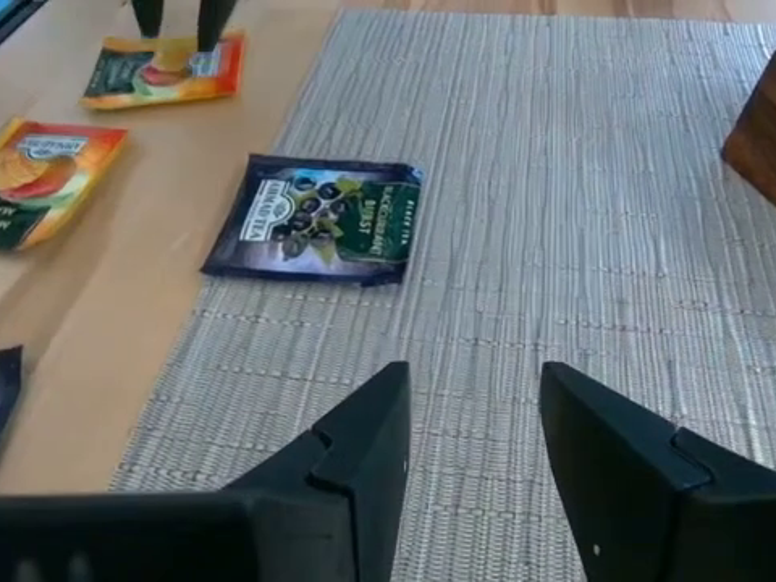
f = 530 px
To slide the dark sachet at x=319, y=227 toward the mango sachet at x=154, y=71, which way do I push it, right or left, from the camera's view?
left
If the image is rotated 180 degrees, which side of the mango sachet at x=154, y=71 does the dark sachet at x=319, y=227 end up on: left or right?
left
